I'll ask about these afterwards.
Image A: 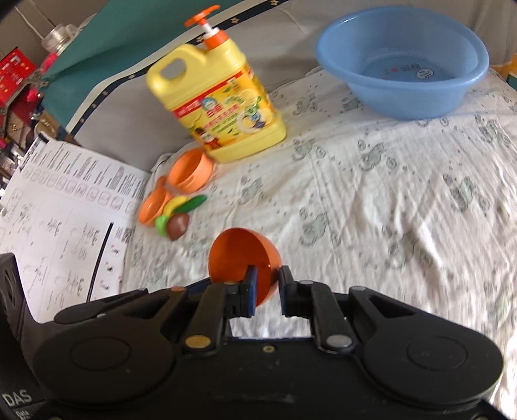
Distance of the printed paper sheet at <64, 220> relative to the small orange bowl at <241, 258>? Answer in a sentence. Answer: The small orange bowl at <241, 258> and the printed paper sheet at <64, 220> sit about 605 millimetres from each other.
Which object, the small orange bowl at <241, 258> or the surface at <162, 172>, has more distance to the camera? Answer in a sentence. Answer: Measured from the camera, the farther of the small orange bowl at <241, 258> and the surface at <162, 172> is the surface at <162, 172>.
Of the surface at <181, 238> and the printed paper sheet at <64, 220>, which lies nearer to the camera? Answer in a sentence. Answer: Comparing the surface at <181, 238> with the printed paper sheet at <64, 220>, the nearer to the camera is the surface at <181, 238>.
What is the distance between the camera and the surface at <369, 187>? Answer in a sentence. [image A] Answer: The distance between the camera and the surface at <369, 187> comes out to 278 millimetres.
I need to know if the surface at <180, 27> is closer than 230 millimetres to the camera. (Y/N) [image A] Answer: N
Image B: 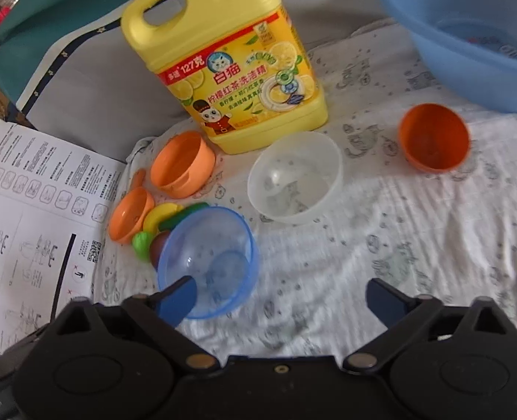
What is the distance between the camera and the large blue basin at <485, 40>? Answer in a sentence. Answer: Seen from the camera, the large blue basin at <485, 40> lies at a depth of 225 millimetres.
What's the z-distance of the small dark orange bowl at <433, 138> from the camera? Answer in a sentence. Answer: Relative to the camera, the small dark orange bowl at <433, 138> sits at a depth of 210 millimetres.
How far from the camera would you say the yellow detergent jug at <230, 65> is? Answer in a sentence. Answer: The yellow detergent jug at <230, 65> is at a depth of 235 millimetres.
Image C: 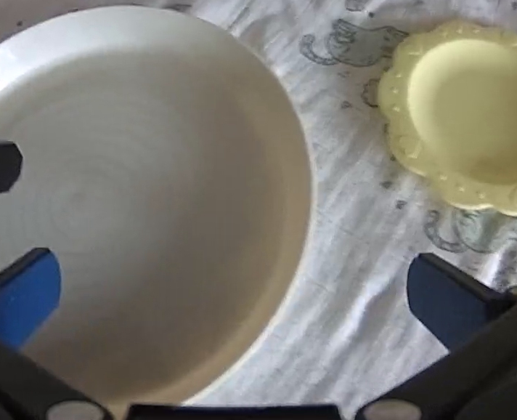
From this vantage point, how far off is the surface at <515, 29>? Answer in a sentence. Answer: The z-distance from the camera to the surface at <515, 29> is 241 millimetres.
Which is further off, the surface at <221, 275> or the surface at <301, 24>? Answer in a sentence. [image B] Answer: In terms of distance to the camera, between the surface at <221, 275> and the surface at <301, 24> the larger belongs to the surface at <301, 24>.
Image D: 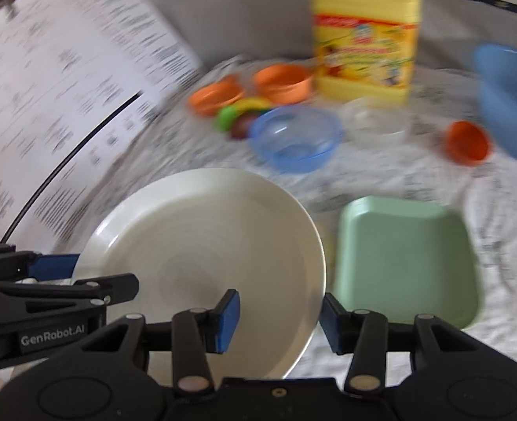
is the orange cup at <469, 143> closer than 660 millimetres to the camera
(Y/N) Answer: Y
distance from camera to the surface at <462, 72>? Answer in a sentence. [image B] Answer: The camera sees the surface at <462, 72> at a depth of 183 millimetres.
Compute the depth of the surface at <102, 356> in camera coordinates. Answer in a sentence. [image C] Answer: From the look of it, the surface at <102, 356> is 187 millimetres from the camera.
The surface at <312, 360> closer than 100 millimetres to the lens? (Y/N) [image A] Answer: Y
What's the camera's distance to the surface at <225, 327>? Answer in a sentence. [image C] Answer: Looking through the camera, the surface at <225, 327> is about 182 millimetres away.
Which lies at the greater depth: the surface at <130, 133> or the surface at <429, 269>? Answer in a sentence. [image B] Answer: Comparing how far the surface at <130, 133> and the surface at <429, 269> are from the camera, the farther is the surface at <130, 133>.
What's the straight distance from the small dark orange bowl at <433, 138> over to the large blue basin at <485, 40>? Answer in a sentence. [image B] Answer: A string stretched from the small dark orange bowl at <433, 138> to the large blue basin at <485, 40> would measure 227 millimetres.
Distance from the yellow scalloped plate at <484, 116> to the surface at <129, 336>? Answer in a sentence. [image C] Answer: The 3D distance between the surface at <129, 336> and the yellow scalloped plate at <484, 116> comes to 173 millimetres.
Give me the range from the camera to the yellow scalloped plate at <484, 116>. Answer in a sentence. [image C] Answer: Seen from the camera, the yellow scalloped plate at <484, 116> lies at a depth of 222 millimetres.
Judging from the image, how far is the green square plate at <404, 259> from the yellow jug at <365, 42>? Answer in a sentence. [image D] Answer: The distance separating the green square plate at <404, 259> and the yellow jug at <365, 42> is roughly 295 millimetres.
